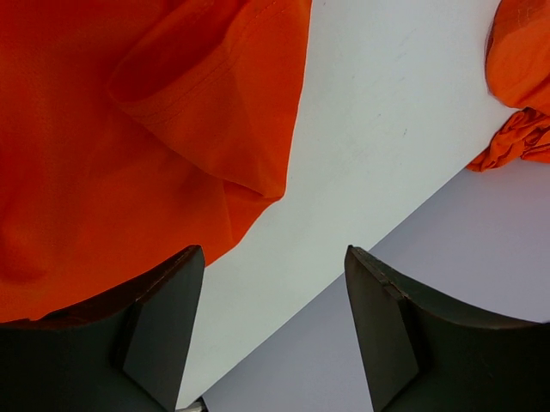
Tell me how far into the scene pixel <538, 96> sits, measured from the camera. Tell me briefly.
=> Maybe 372 mm.
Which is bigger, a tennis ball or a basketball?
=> A basketball
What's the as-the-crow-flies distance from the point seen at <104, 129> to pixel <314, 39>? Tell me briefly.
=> Best guess: 126 mm.
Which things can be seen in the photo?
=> Orange-red fabric, a pale surface, two dark gripper fingers
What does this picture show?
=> Two dark gripper fingers hover over a pale surface with bright orange-red fabric lying on it.
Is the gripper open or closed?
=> Open
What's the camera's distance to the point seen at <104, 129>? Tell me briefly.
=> Maybe 146 mm.
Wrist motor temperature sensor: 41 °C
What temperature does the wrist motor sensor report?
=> The wrist motor sensor reports 41 °C.
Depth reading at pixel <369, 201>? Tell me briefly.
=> 370 mm.
